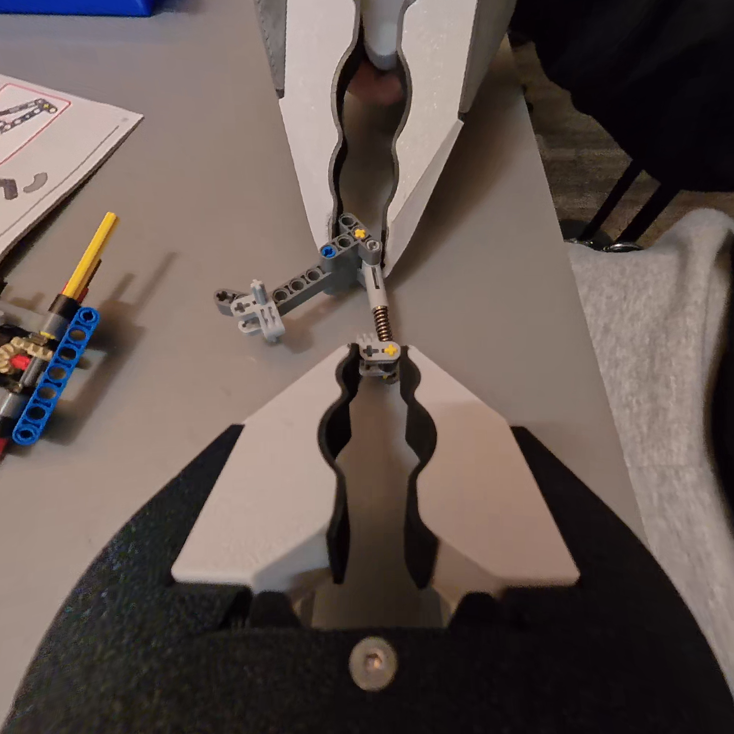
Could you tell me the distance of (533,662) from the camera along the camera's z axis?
47mm

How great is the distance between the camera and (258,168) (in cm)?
22.5

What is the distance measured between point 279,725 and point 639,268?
0.33 metres

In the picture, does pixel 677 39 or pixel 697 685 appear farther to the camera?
pixel 677 39

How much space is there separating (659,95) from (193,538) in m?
0.32

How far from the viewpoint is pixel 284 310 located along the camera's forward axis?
0.531 ft

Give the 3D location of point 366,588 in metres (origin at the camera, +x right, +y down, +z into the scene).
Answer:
(0.000, 0.080, 0.136)

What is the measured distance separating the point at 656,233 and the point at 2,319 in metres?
1.45

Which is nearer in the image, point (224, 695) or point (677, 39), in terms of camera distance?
point (224, 695)

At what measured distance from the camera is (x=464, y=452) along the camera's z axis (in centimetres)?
8.7

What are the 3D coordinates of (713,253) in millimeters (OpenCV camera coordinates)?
(233, -75, 265)

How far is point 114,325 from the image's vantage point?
18.2cm

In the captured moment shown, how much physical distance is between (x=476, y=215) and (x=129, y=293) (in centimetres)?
17.5

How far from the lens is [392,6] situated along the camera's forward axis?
165 millimetres

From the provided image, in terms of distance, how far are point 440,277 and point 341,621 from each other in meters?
0.15

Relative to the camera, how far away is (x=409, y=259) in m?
0.20

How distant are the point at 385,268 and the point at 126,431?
0.417ft

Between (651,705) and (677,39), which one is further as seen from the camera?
(677,39)

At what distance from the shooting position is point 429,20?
14.8 centimetres

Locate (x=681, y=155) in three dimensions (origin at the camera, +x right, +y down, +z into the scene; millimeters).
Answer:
(205, -136, 261)

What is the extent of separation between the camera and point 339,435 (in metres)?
0.10
